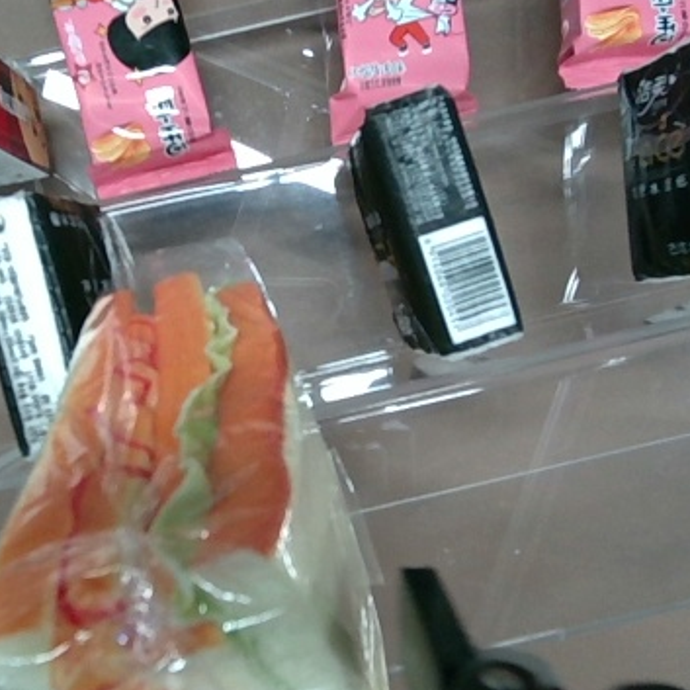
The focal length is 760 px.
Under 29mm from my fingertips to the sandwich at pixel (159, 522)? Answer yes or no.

No

